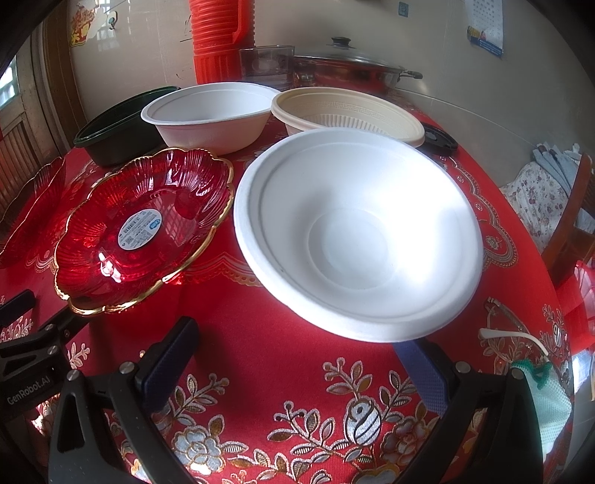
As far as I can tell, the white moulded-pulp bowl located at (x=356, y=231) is 13.6 centimetres from the camera.
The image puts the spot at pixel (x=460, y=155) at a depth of 23.7 centimetres.
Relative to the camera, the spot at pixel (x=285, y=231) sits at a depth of 11.9 centimetres.
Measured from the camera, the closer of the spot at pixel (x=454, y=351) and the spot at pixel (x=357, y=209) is the spot at pixel (x=454, y=351).
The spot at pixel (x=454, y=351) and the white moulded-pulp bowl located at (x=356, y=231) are 9.6 centimetres apart.
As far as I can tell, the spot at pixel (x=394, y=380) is 9.4 centimetres from the camera.
